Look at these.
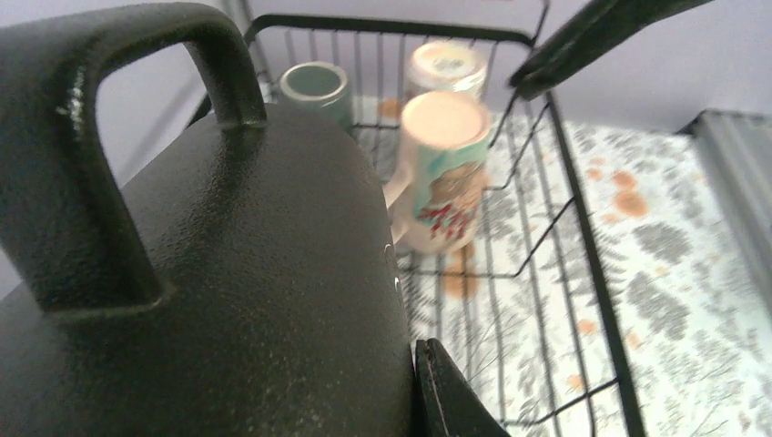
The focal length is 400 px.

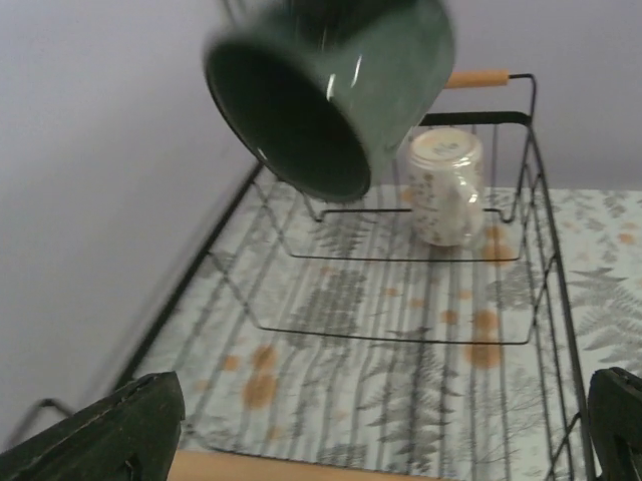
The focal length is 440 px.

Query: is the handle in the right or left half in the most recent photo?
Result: Right.
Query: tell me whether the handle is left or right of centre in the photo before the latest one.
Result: Left.
